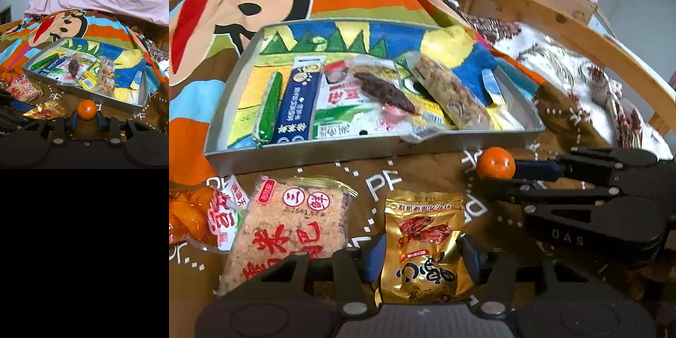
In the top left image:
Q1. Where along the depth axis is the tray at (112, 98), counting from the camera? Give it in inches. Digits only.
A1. 6.7

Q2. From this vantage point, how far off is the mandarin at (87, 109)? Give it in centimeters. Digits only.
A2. 13.7

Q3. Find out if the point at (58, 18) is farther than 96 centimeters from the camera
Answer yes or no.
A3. no

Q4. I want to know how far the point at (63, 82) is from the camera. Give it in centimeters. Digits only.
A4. 19.8

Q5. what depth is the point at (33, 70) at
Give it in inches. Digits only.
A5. 9.6

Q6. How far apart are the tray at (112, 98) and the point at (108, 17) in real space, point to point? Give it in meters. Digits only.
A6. 0.532

